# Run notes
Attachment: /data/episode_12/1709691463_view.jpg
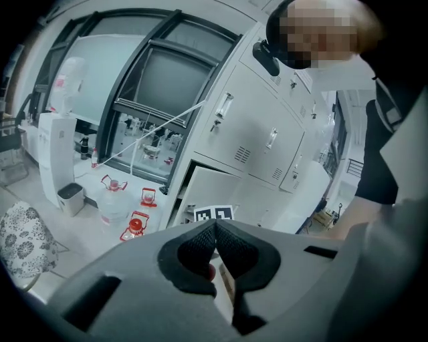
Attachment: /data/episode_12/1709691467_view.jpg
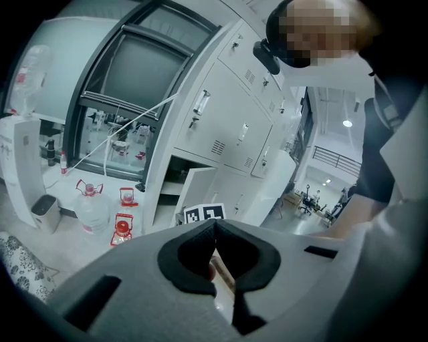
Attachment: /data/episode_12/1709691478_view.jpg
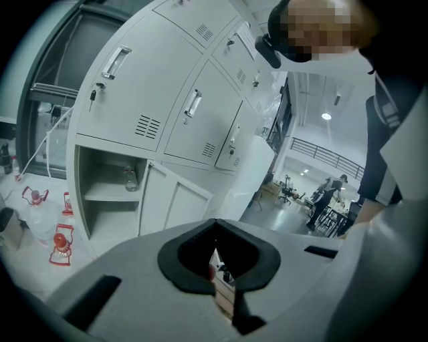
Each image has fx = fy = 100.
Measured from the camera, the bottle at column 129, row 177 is forty-two centimetres away.
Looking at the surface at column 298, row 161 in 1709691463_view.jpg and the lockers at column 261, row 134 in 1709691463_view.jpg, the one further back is the surface at column 298, row 161 in 1709691463_view.jpg.
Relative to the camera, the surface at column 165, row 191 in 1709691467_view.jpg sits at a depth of fifty centimetres.
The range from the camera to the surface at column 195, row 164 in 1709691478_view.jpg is forty-seven centimetres.
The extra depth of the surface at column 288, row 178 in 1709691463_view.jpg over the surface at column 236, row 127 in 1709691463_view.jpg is twenty centimetres.
